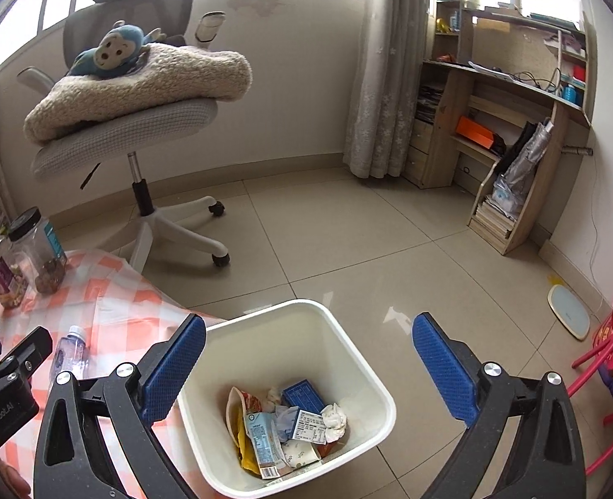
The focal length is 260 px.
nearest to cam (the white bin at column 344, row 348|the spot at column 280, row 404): white bin at column 344, row 348
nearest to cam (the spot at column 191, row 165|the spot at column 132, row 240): spot at column 132, row 240
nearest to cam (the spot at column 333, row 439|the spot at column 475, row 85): spot at column 333, row 439
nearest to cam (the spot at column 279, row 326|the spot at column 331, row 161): spot at column 279, row 326
